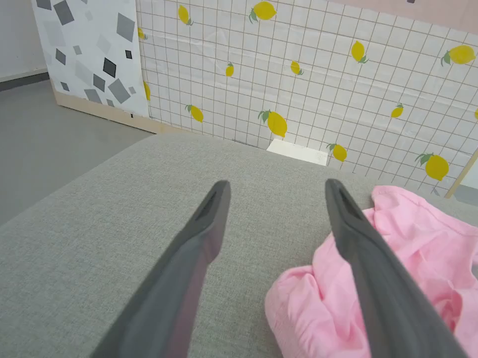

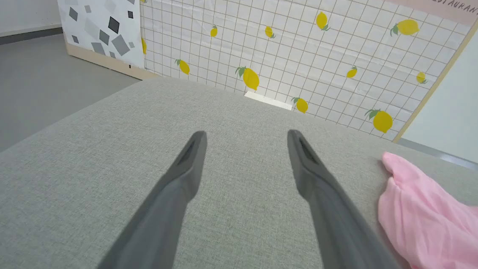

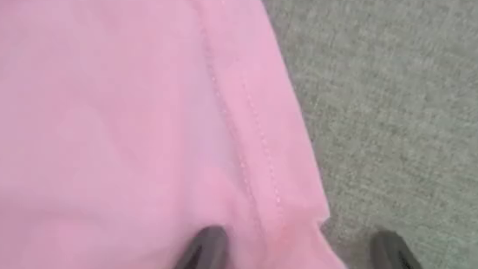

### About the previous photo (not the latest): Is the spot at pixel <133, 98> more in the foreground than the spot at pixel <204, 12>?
yes

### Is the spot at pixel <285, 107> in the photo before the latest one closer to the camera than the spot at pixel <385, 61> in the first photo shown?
no

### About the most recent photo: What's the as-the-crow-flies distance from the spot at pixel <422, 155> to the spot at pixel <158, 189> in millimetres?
64 mm

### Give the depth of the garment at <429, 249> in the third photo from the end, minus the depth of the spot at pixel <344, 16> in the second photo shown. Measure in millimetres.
-457 mm

